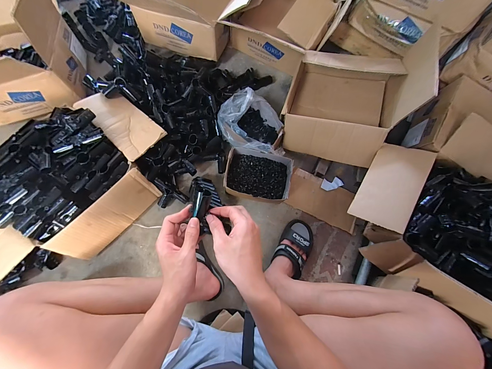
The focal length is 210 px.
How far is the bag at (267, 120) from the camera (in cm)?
73.7
